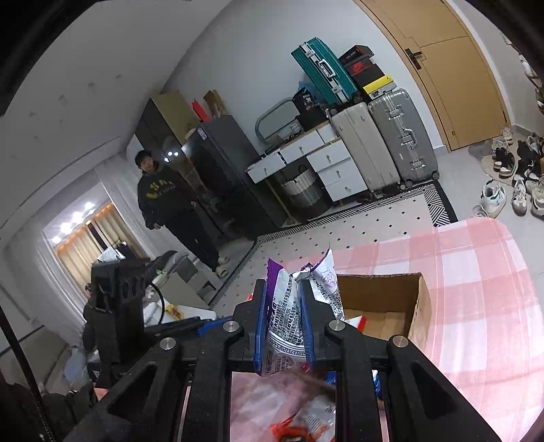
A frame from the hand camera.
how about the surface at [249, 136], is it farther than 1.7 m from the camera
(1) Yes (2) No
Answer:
(1)
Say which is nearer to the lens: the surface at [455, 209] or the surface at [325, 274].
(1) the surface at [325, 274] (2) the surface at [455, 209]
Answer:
(1)
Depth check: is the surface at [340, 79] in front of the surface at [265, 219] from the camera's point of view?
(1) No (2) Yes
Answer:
(2)
